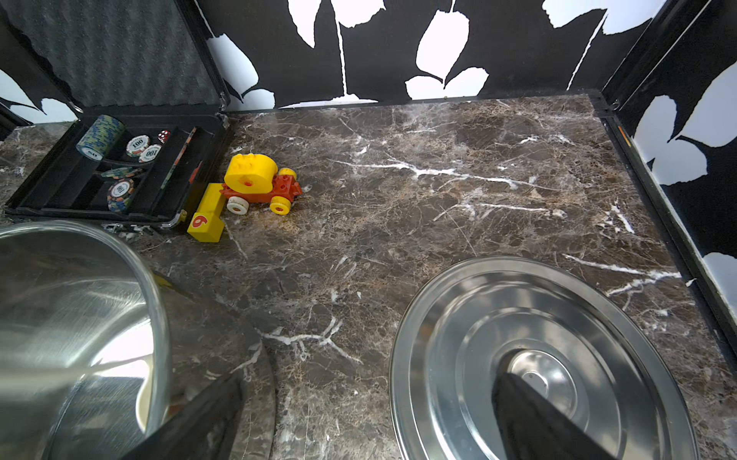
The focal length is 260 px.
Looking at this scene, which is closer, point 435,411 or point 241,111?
point 435,411

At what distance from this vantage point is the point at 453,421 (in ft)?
0.785

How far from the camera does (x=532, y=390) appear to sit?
0.261 ft

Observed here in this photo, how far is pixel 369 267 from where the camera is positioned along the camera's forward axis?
0.326 meters

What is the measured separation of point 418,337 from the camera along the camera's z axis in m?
0.281

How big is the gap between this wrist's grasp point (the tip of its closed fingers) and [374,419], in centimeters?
19.9

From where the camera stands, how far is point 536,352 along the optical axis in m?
0.245

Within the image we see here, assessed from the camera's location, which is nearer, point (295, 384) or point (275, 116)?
point (295, 384)

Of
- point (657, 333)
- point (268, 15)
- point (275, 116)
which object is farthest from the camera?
point (275, 116)

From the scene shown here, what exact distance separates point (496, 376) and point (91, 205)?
602 mm

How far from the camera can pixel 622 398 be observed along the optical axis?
0.768 feet

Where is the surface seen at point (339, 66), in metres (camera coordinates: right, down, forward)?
(-0.044, -0.275, 0.447)

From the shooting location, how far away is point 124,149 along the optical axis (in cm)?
45.7

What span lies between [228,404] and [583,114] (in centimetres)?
55.8

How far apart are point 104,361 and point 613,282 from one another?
553 mm

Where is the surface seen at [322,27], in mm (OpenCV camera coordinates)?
(-65, -302, 399)

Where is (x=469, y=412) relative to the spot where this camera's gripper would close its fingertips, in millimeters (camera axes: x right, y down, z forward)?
(96, 102, 143)

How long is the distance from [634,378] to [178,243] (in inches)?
21.69

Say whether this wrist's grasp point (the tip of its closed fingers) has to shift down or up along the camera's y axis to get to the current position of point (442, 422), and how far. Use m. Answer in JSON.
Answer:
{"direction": "down", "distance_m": 0.112}

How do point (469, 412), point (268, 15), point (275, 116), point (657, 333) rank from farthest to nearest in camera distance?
point (275, 116) > point (268, 15) > point (657, 333) > point (469, 412)

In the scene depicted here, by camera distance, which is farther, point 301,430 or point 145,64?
point 145,64

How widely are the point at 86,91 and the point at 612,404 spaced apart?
0.827 m

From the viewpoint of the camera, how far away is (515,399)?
3.12 inches

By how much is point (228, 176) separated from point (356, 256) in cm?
19.3

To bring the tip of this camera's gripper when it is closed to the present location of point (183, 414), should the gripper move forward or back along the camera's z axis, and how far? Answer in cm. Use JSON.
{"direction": "back", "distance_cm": 2.4}

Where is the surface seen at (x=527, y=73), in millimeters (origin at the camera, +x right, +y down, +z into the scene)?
(280, -261, 442)

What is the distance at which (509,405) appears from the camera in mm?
83
